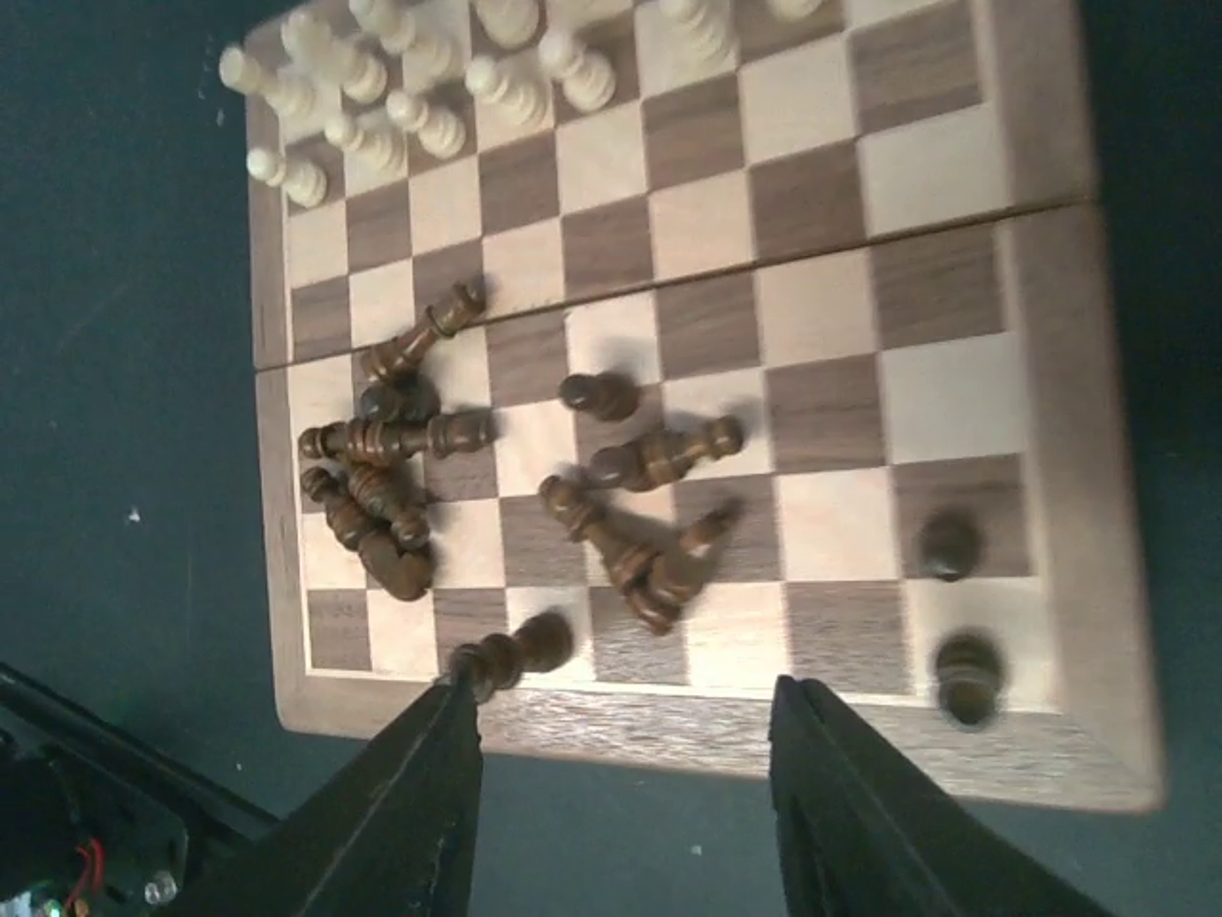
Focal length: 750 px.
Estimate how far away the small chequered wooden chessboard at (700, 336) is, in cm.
22.0
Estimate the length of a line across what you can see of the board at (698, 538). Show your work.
Actual size ≈ 14.2 cm
Edges: (671, 287), (724, 773)
Size in pixels = √((724 − 671)² + (773 − 287)²) = 489 px
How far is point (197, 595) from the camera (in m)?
0.35
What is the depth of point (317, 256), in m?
0.29
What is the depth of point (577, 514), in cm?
22.0
